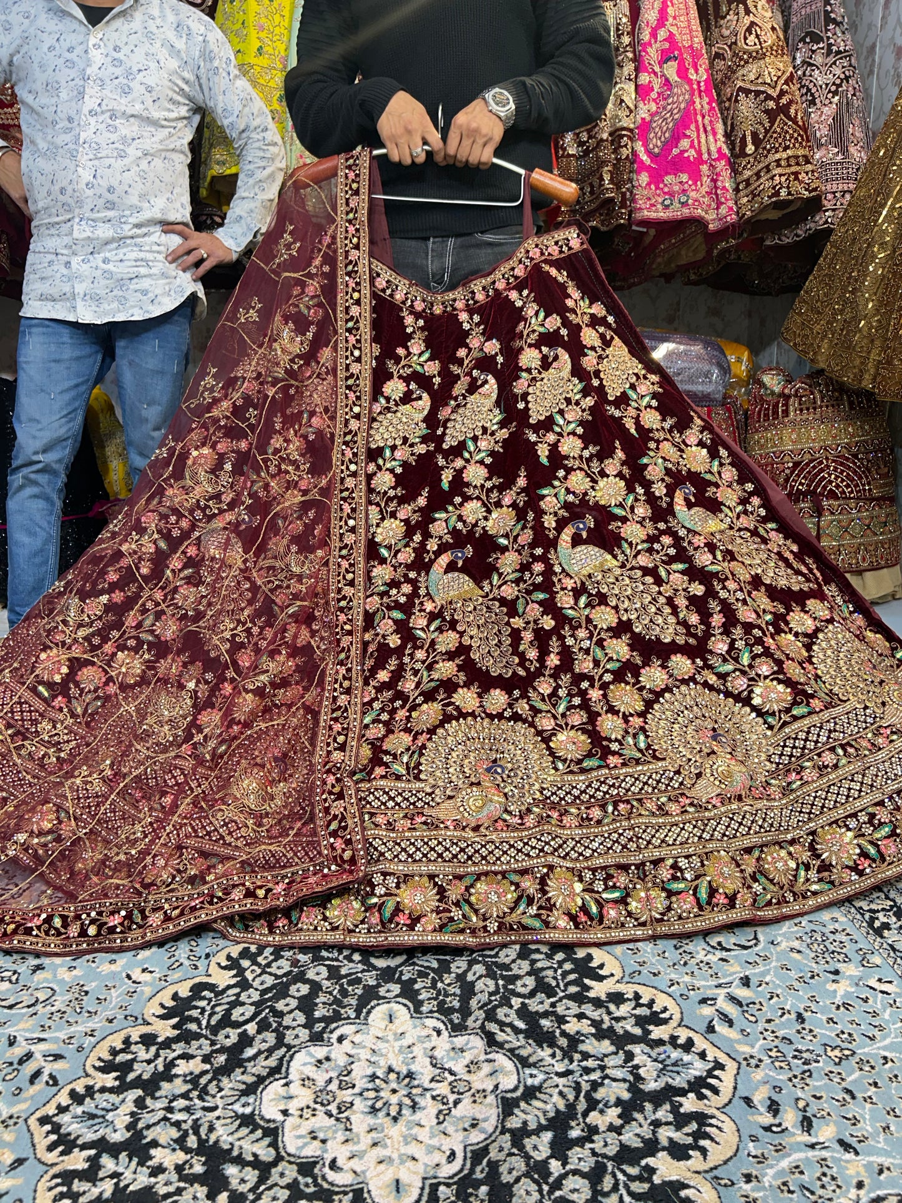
### What depth would a depth sensor at the camera report for the point at (259, 1)?
The camera sees the point at (259, 1) at a depth of 9.7 feet.

### I'd like the distance from the camera to the grey jeans at pixel (454, 256).
Seen from the camera, the grey jeans at pixel (454, 256) lies at a depth of 7.2 feet.

### Tell which is farther away: the blue jeans at pixel (64, 412) or the point at (892, 549).
Between the blue jeans at pixel (64, 412) and the point at (892, 549), the greater distance from the camera belongs to the point at (892, 549).

### If I'm looking through this camera, how far away is the point at (814, 618)?
The z-distance from the camera to the point at (814, 618) is 6.4 feet.

### i need the depth for the point at (227, 361)
In this image, the depth of the point at (227, 361) is roughly 7.0 feet.

### What is the direct line distance between the blue jeans at pixel (64, 412) and the grey jeans at pixel (454, 256)?
Measured in 3D, the distance from the blue jeans at pixel (64, 412) to the grey jeans at pixel (454, 256) is 3.2 feet.

### Please determine how far apart the point at (259, 1) and the point at (227, 361) are.
As the crow flies, the point at (259, 1) to the point at (227, 361) is 4.5 feet.

